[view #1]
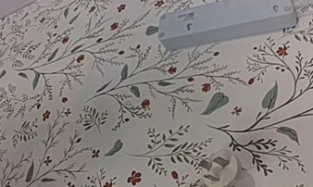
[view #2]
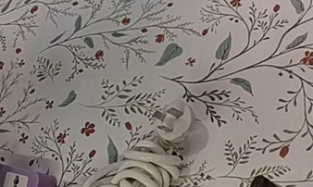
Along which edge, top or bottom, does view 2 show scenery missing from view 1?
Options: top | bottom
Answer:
bottom
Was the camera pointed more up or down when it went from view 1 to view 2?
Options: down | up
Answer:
down
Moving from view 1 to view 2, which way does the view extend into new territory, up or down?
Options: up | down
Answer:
down
